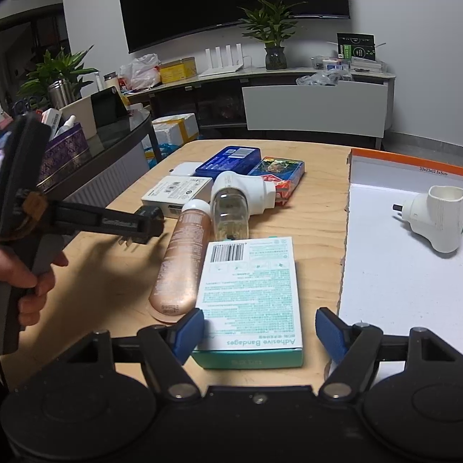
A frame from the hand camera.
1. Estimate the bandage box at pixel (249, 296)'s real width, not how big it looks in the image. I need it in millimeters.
About 70 mm, judging by the image.
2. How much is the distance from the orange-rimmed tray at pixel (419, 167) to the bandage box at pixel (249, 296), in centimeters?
Just about 26.6 cm.
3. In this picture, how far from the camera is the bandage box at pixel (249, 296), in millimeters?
Estimated at 178 mm.
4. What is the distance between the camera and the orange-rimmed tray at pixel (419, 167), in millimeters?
Close to 278 mm.
